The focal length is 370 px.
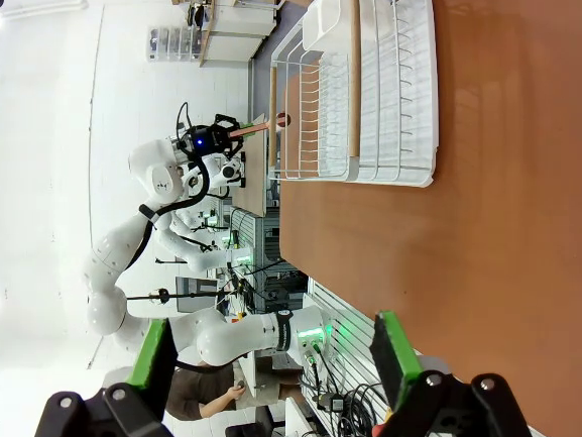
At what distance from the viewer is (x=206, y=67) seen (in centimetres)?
341.6

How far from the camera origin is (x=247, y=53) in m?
3.52

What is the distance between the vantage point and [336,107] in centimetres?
82.5

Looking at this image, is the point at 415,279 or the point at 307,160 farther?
the point at 307,160

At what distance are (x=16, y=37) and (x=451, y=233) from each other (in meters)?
4.17

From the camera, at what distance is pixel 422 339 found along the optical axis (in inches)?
20.82

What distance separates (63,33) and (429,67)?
379.5 centimetres

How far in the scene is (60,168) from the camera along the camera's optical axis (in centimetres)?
293.3

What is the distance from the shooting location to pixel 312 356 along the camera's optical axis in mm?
1055

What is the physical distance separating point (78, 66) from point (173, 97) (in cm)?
105.6

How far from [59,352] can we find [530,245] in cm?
393.8

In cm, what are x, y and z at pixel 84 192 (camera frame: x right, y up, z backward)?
(-192.8, 26.1, -303.5)

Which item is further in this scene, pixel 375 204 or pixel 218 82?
pixel 218 82

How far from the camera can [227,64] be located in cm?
350.4

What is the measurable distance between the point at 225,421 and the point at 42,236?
7.747 feet

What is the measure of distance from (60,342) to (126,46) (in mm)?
3085

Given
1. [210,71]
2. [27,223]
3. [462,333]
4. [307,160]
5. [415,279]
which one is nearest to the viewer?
[462,333]

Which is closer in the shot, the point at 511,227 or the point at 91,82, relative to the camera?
the point at 511,227

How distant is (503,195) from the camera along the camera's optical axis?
0.38 meters

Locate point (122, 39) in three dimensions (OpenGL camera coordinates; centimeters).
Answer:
(-166.2, 180.5, -308.2)

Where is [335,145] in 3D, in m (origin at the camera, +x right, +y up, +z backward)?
(0.103, 0.169, -0.833)

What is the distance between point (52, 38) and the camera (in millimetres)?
2803

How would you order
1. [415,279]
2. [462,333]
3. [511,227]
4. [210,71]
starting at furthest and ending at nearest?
[210,71] > [415,279] > [462,333] > [511,227]
